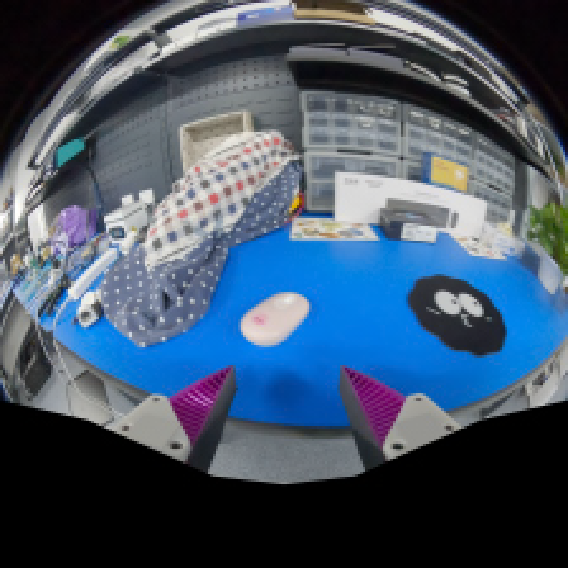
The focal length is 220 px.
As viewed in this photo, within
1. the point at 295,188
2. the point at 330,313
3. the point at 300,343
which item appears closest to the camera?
the point at 300,343

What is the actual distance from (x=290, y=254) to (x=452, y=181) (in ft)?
1.748

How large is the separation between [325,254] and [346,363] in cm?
25.9

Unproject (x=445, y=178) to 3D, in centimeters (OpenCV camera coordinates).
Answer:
(45.8, -29.9, 45.0)

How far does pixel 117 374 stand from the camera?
22.0cm

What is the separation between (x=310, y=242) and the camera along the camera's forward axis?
501 millimetres

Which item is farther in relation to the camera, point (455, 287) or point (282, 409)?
point (455, 287)

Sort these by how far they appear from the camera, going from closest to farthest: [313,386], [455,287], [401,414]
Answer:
[401,414], [313,386], [455,287]

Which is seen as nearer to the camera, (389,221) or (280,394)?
(280,394)

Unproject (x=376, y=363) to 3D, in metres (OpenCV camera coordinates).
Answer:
(0.108, 0.094, 0.232)

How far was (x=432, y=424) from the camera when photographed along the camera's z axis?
0.063 meters

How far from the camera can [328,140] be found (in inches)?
20.48

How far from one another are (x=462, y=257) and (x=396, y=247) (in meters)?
0.200

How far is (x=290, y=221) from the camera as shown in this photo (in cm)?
61.2

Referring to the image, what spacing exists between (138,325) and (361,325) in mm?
321

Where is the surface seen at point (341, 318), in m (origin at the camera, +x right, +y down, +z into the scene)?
(0.078, 0.048, 0.300)

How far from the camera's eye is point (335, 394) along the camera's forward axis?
207mm

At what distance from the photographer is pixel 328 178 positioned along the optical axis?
0.583 meters

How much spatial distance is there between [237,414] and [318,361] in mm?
110

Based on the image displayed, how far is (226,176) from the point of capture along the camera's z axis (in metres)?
0.434

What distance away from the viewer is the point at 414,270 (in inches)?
15.32

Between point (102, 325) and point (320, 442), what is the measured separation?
94.7 cm

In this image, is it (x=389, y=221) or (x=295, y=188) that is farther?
(x=295, y=188)
